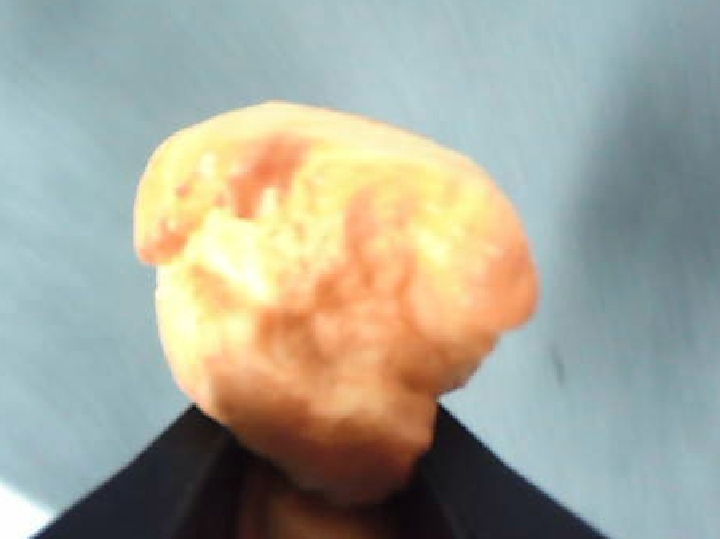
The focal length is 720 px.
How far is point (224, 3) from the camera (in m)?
0.347
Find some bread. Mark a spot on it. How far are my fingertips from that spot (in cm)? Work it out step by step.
Where the fingertips would meet: pixel (317, 380), depth ≈ 12.3 cm
Bread: pixel (329, 281), depth ≈ 7.8 cm
Forward = object depth - fingertip depth = 7.8 - 12.3 = -4.5 cm
Right of the fingertips ≈ 0.1 cm
Down from the fingertips ≈ -2.2 cm
Total distance = sqrt(forward^2 + right^2 + down^2) = sqrt((-4.5)^2 + 0.1^2 + (-2.2)^2) = 5.0 cm
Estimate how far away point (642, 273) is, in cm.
26.4
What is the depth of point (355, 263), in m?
0.079
